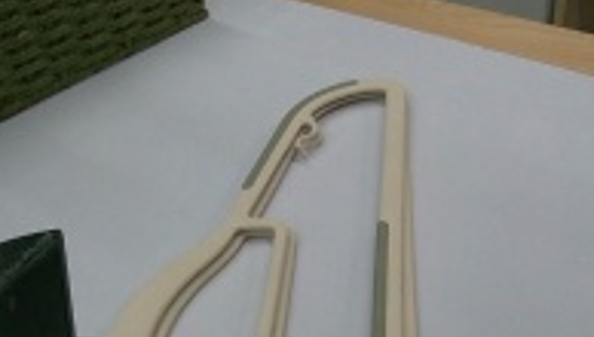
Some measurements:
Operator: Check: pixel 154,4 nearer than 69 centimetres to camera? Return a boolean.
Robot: True
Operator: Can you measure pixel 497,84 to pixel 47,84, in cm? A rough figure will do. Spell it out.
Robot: Thirty-one centimetres.
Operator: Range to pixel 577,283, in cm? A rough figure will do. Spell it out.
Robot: Twenty-nine centimetres.
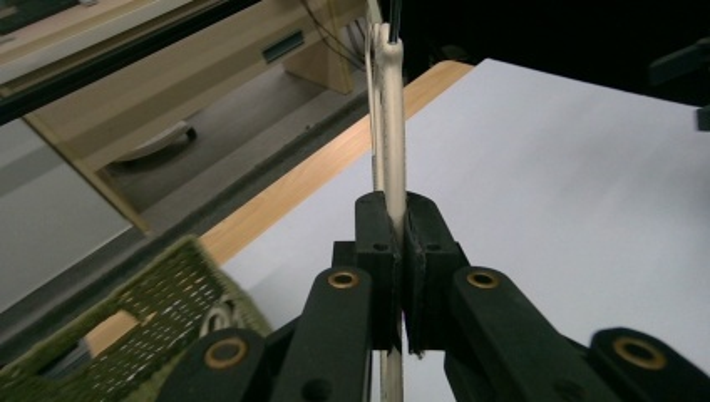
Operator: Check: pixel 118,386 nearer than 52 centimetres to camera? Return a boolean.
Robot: True
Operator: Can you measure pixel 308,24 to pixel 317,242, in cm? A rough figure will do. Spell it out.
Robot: One hundred thirty-seven centimetres.
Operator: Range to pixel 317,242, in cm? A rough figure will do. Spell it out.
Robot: Forty-eight centimetres.
